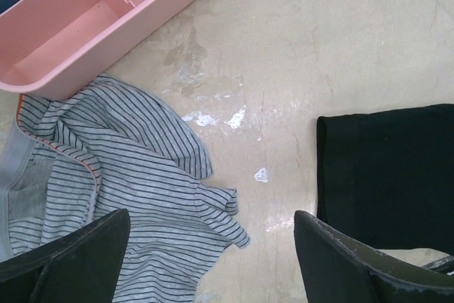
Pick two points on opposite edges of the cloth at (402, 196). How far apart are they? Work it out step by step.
True size ≈ 17.8 cm
Opposite edges: (402, 109), (402, 248)
Size in pixels = 248 - 109 = 139 px
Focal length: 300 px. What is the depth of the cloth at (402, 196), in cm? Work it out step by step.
Depth = focal length * true size / size in pixels = 300 * 17.8 / 139 = 38.4 cm
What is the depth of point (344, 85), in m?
0.360
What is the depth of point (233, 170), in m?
0.339
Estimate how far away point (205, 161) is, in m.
0.322
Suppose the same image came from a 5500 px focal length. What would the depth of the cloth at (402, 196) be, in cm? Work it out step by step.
Depth = focal length * true size / size in pixels = 5500 * 17.8 / 139 = 704.3 cm
